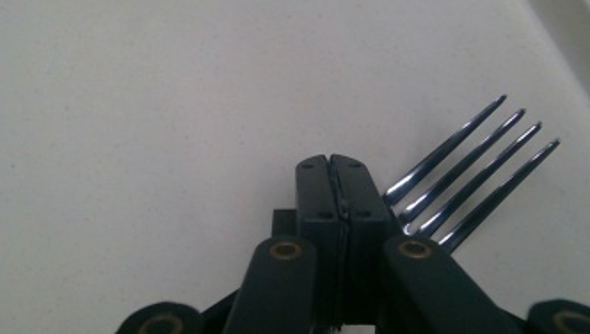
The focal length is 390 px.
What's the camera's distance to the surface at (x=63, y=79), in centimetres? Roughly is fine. about 13 cm
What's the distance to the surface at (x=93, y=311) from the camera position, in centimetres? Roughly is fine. about 11 cm
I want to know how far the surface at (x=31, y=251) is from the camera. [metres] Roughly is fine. about 0.11 m
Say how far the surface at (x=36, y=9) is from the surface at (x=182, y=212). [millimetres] about 91 mm
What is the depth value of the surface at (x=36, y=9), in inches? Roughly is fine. about 5 in
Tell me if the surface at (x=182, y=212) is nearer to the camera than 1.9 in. no
